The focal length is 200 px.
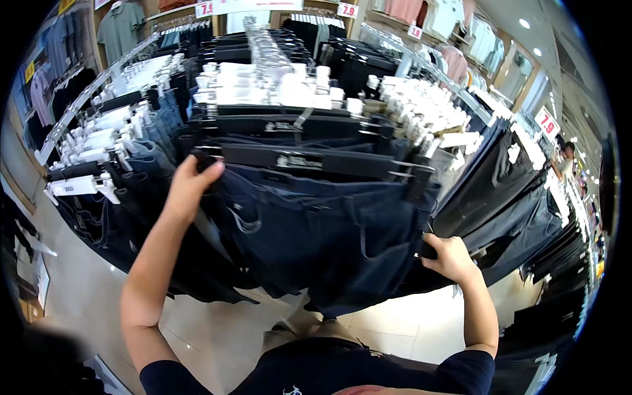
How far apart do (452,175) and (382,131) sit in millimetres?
421

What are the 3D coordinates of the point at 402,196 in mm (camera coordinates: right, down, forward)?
(129, 14, 248)

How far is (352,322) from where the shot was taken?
1.146 meters

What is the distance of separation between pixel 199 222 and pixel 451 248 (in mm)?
606

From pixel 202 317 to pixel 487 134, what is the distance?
2.132 meters

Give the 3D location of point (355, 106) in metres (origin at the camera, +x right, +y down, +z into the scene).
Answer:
(0.087, -0.139, 0.328)

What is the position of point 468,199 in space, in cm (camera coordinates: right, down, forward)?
(117.9, 9.7, 111.6)

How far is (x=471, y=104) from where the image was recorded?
32.1 cm

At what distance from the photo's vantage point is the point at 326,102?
0.373 m

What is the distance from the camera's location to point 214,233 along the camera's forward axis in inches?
23.30

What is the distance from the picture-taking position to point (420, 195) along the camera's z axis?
233mm

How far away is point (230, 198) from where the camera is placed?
348 mm

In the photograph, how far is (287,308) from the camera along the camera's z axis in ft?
3.764

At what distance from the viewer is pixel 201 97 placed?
1.177ft

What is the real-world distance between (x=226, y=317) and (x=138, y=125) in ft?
3.853

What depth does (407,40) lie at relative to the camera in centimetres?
174.3
